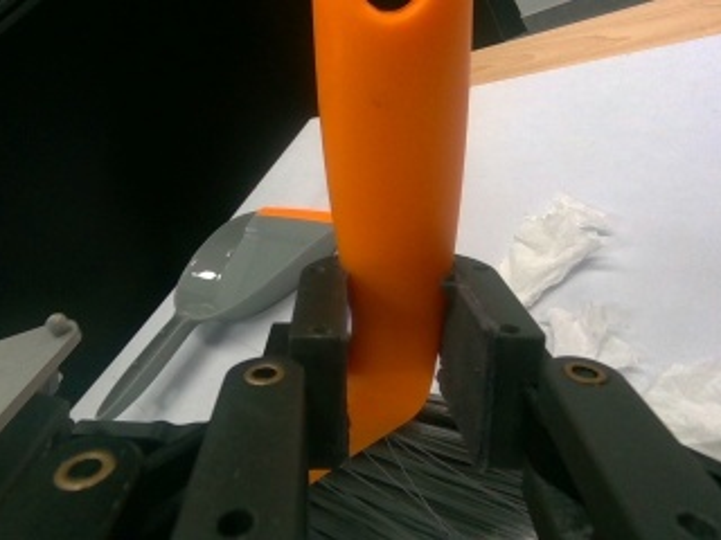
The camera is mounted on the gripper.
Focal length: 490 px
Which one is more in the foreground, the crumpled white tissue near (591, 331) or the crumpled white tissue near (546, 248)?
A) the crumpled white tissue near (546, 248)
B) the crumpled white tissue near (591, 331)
B)
